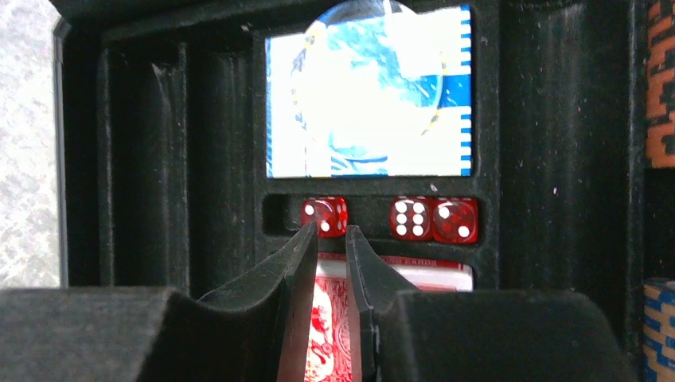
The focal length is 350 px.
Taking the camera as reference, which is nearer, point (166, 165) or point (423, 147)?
point (423, 147)

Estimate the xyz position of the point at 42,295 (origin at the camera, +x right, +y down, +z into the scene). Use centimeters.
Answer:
(-3.0, 1.0, 3.3)

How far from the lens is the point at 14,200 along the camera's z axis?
0.905 feet

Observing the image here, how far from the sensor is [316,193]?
16.0cm

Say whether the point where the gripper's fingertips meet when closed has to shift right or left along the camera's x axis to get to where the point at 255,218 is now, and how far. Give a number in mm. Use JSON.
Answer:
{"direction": "left", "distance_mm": 37}

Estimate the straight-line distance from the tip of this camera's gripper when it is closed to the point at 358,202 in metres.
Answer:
0.025

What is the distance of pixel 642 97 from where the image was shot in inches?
4.51

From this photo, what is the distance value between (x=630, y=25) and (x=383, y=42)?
8.4 cm

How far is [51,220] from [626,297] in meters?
0.352

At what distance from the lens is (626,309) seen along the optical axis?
4.67 inches

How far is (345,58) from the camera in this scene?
0.143m

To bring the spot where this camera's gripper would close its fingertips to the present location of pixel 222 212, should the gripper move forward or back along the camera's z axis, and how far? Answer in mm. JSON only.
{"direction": "forward", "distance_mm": 41}

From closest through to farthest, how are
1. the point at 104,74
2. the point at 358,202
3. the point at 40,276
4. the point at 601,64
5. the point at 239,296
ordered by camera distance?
the point at 239,296 < the point at 601,64 < the point at 358,202 < the point at 104,74 < the point at 40,276

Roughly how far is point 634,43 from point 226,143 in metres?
0.178

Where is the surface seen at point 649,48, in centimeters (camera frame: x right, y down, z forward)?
(10.1, -4.6, 11.3)

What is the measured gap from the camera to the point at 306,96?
151mm

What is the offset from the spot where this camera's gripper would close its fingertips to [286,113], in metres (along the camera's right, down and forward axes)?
(-0.020, -0.053, 0.007)

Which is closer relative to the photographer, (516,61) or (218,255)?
(516,61)

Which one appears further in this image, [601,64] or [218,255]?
[218,255]

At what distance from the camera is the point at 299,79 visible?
151 mm

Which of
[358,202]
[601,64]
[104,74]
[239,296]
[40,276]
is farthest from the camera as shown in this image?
[40,276]

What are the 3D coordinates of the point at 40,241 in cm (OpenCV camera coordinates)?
(-23.6, 4.1, 26.7)

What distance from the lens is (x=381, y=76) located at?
139 millimetres

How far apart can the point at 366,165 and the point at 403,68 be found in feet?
0.134

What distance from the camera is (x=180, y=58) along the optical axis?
7.07 inches

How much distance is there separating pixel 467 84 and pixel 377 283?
0.289ft
